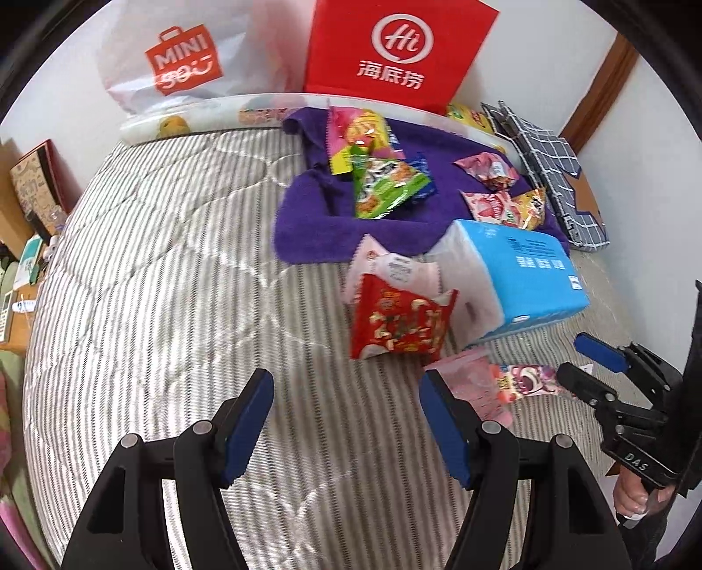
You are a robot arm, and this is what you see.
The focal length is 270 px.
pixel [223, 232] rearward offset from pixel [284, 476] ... 7 cm
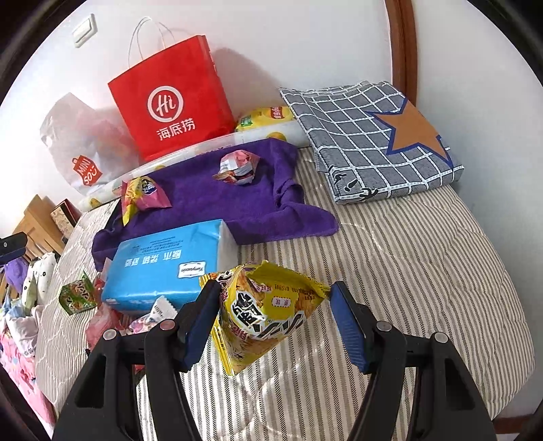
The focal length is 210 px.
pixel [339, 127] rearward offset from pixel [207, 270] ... 15 cm
